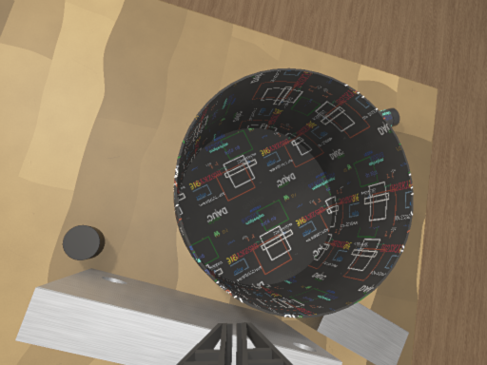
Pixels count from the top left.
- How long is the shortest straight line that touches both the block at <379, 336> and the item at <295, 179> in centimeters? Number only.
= 0.8
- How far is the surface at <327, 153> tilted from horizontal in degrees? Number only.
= 85
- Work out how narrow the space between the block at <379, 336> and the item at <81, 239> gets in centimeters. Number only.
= 16.1
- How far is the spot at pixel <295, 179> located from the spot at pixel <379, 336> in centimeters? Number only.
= 13.6
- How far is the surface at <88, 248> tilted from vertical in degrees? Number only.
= 90
